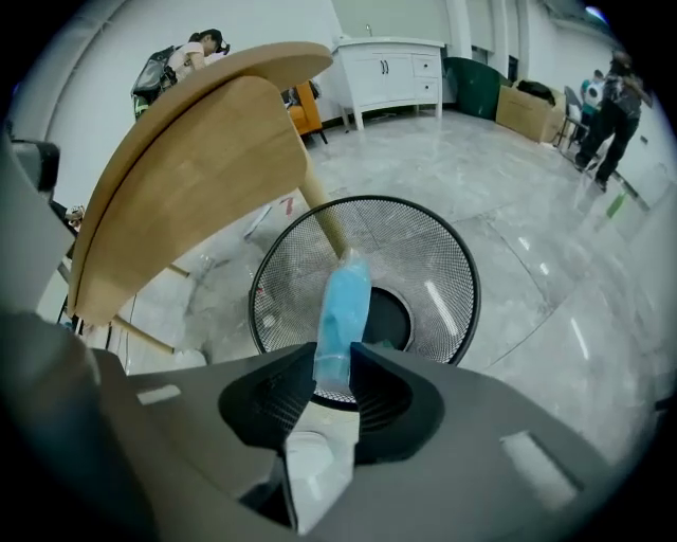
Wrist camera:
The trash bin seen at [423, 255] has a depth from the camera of 0.42 m.
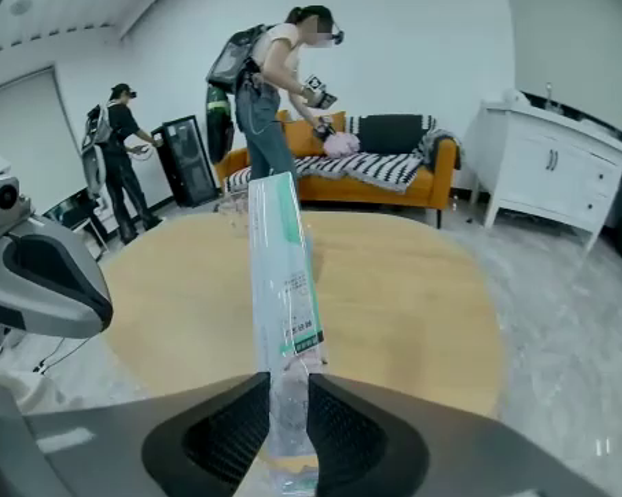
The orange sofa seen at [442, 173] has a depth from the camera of 1.03 m.
